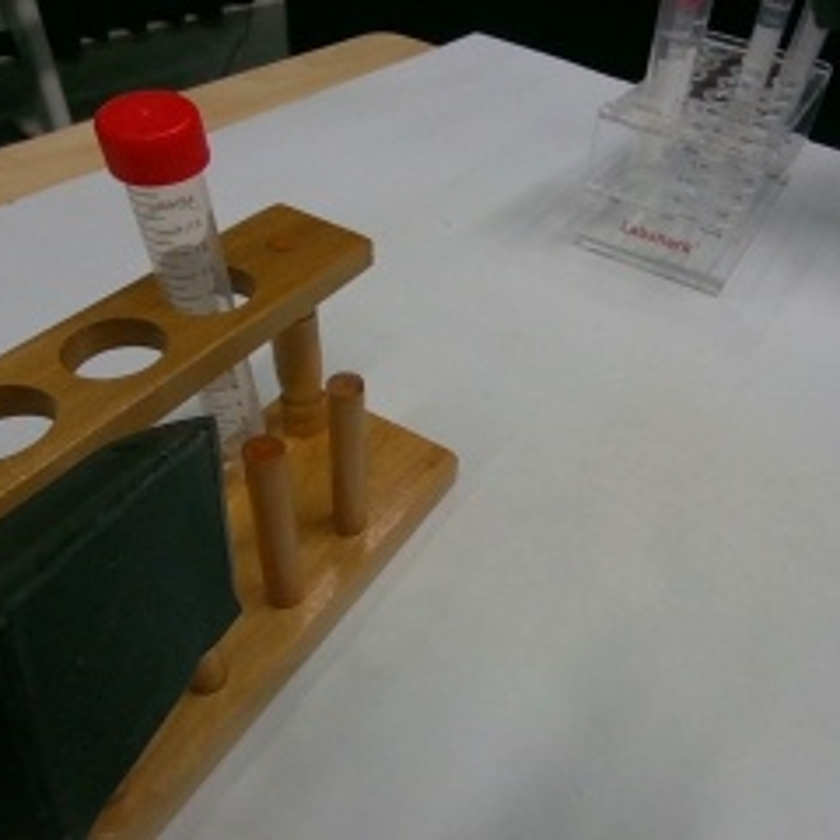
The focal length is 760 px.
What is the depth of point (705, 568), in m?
0.252
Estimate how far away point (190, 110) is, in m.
0.158
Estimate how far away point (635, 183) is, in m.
0.368
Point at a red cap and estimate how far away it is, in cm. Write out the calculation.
Pixel: (148, 124)
Opposite edges: (104, 150), (199, 126)
Apparent size = √((199 - 104)² + (150 - 126)²) = 98 px
Physical size ≈ 1.9 cm
Distance = focal length × physical size / apparent size = 760 × 1.9 / 98 = 14.7 cm
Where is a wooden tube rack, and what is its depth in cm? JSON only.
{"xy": [295, 257], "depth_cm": 20.7}
